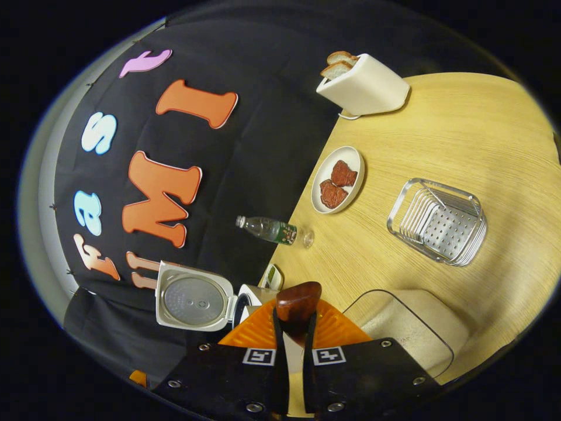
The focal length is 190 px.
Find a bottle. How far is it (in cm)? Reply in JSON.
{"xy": [276, 231], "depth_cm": 49.9}
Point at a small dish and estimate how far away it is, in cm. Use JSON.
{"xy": [346, 152], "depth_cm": 48.5}
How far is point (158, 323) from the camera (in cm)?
34.9
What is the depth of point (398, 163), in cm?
33.0
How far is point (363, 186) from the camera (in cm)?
42.2
